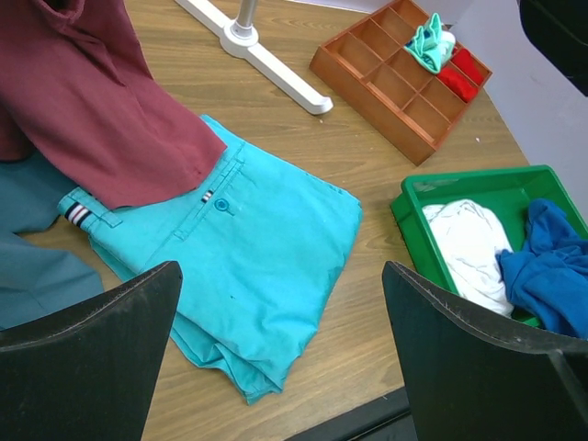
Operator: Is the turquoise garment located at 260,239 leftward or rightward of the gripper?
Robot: It's left for the turquoise garment located at 260,239.
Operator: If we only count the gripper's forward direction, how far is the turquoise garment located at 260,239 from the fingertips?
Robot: Around 183 mm to go.
